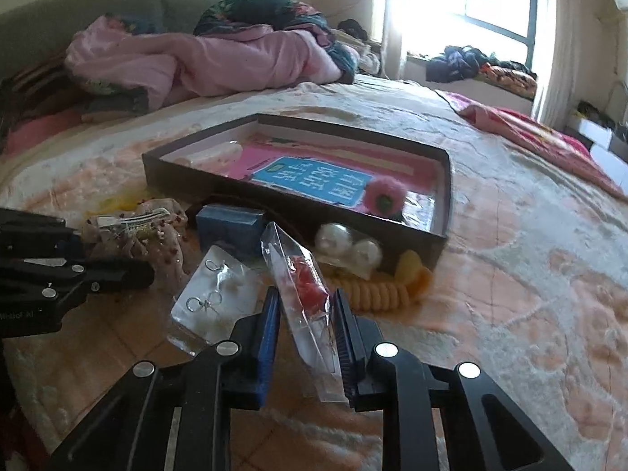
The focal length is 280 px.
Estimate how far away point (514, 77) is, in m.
1.803
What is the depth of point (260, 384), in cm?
6.9
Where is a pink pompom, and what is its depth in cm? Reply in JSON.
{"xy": [384, 195], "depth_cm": 22.3}
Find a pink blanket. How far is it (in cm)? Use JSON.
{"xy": [177, 67], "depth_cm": 64.2}
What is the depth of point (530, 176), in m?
0.403
